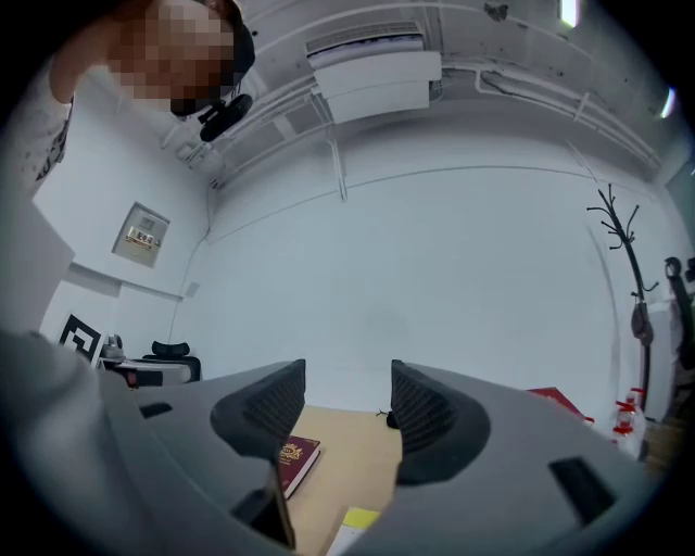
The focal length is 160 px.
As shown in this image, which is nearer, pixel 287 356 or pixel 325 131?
pixel 287 356

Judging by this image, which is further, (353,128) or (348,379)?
(353,128)

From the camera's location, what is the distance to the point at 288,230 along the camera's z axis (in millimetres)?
1121

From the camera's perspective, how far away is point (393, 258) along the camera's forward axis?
2.690ft

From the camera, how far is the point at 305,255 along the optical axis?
100.3cm

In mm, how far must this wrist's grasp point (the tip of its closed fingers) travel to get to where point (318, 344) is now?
776

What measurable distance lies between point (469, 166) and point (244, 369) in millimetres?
2045

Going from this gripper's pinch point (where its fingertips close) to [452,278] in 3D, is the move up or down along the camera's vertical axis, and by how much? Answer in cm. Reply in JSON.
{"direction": "up", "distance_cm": 6.7}

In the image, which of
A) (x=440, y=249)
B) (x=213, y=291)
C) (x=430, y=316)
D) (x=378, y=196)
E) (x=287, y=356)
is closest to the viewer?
(x=430, y=316)

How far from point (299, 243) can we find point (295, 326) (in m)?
0.529

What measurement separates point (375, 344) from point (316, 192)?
1.116 m

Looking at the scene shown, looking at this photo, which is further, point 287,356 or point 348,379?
point 287,356

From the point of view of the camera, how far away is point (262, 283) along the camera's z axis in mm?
1059

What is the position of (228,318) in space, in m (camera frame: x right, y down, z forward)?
(-0.908, 0.286, 1.086)

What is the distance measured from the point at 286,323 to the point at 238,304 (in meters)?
0.488

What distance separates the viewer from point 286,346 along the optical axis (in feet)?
2.853

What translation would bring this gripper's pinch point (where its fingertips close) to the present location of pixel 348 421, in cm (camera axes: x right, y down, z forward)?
(1.2, 54.2, 46.4)

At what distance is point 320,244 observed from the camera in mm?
991

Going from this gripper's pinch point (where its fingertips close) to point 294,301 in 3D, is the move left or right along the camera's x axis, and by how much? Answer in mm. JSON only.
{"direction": "left", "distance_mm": 299}

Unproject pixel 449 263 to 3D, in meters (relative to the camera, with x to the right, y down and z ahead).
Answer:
(0.497, -0.088, 0.723)

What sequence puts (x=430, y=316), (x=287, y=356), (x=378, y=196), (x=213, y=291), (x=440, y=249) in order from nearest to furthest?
(x=430, y=316) < (x=440, y=249) < (x=287, y=356) < (x=378, y=196) < (x=213, y=291)

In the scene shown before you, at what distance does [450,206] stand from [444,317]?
0.620 metres

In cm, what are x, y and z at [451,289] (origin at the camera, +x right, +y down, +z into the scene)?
(48.4, 3.7, 68.9)

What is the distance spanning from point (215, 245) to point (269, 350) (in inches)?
52.03

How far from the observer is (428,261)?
2.491 feet

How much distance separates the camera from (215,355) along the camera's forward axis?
1039 millimetres

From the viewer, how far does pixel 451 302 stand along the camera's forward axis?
0.674m
